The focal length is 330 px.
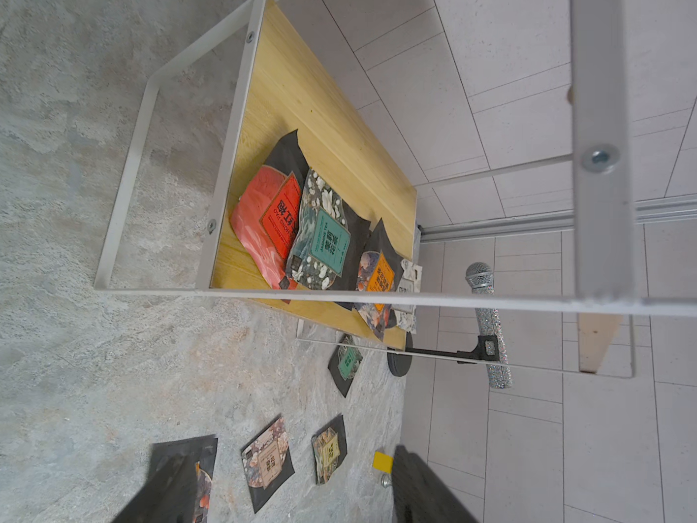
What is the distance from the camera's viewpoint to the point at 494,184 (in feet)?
2.55

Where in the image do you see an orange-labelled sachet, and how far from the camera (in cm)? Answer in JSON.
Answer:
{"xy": [379, 278], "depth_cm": 33.4}

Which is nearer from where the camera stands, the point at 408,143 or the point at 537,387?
the point at 408,143

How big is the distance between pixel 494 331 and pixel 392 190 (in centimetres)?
42.3

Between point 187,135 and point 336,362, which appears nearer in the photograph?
point 187,135

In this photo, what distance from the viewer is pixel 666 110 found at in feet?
1.85

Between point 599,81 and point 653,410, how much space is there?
2.618 feet

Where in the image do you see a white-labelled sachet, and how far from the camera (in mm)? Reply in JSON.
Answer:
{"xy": [408, 279], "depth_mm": 397}

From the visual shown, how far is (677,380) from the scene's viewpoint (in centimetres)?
68.0

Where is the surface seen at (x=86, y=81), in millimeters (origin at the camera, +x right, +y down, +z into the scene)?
(-226, -146, 259)

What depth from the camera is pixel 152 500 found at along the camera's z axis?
64 millimetres

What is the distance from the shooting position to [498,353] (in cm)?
67.3

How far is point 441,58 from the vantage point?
534 mm

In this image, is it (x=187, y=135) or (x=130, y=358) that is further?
(x=187, y=135)

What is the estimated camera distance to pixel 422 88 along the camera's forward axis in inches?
22.77

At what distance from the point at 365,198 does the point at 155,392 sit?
0.28 meters

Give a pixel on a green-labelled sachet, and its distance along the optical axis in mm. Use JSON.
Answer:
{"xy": [323, 237], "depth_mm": 252}

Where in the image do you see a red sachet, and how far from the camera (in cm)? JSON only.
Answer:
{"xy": [267, 223], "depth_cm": 20.9}

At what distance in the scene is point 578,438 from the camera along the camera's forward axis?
707mm

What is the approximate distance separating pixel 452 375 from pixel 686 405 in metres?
0.38

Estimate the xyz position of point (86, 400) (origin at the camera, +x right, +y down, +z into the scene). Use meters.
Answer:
(-0.222, 0.110, 0.243)
